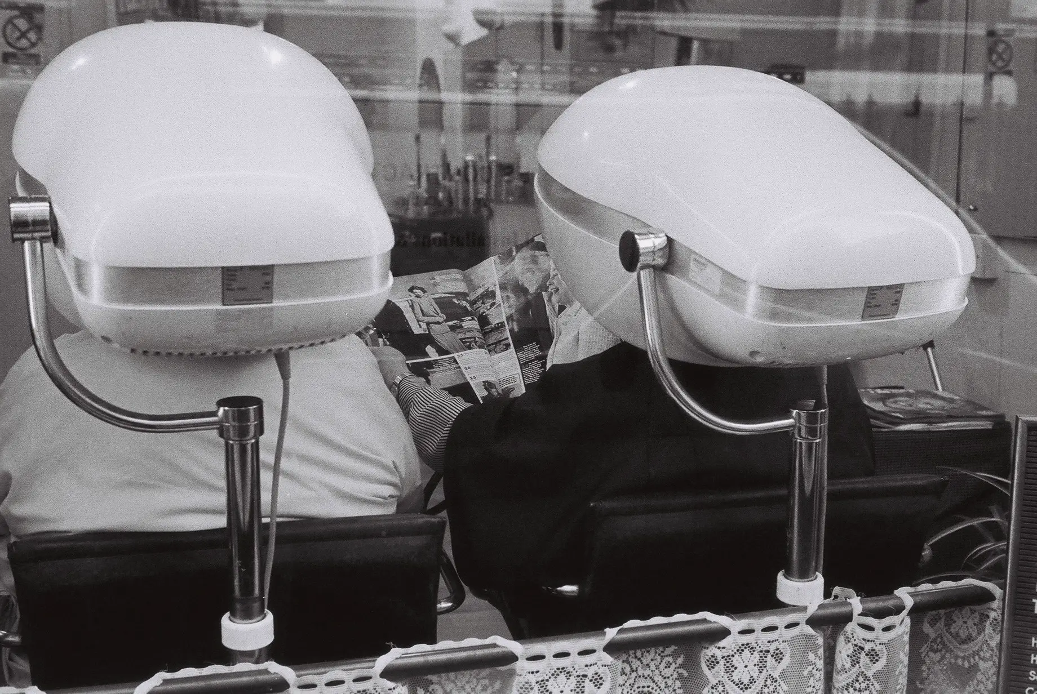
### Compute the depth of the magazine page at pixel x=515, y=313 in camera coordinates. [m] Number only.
2.29

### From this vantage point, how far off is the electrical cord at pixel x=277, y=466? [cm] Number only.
175

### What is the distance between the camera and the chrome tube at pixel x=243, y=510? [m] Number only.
1.70

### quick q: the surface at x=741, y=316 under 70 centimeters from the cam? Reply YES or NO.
NO

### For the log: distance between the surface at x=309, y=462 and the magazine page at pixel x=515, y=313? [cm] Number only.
50

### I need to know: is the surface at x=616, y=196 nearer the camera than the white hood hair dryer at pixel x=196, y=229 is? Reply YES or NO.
NO

